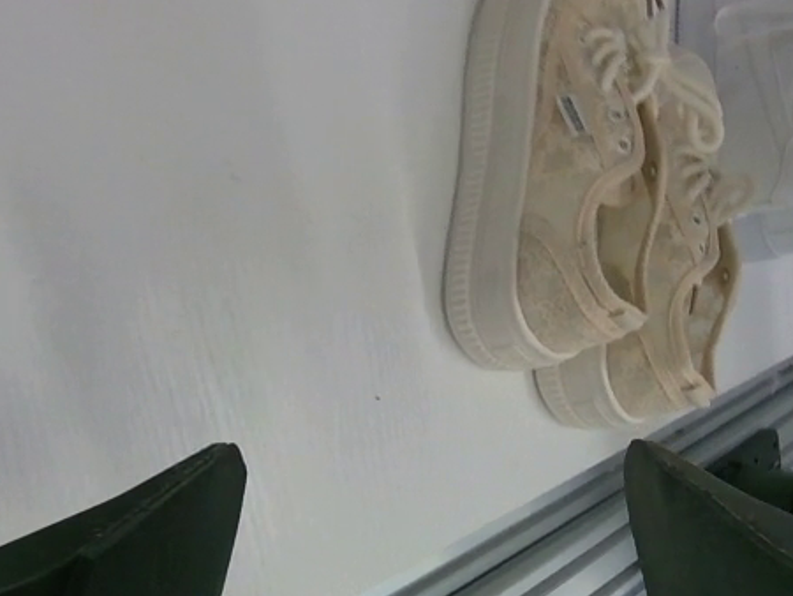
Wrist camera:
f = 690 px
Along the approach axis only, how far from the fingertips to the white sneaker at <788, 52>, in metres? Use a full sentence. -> Along the tool axis, the white sneaker at <788, 52> sits beyond the tool tip by 0.372 metres.
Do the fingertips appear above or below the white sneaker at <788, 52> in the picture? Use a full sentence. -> The fingertips appear below the white sneaker at <788, 52> in the picture.
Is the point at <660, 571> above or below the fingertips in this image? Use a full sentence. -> The point at <660, 571> appears below the fingertips in the image.
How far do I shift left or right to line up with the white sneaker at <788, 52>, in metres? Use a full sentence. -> The lateral shift required before the jaws line up with the white sneaker at <788, 52> is 0.235 metres right.
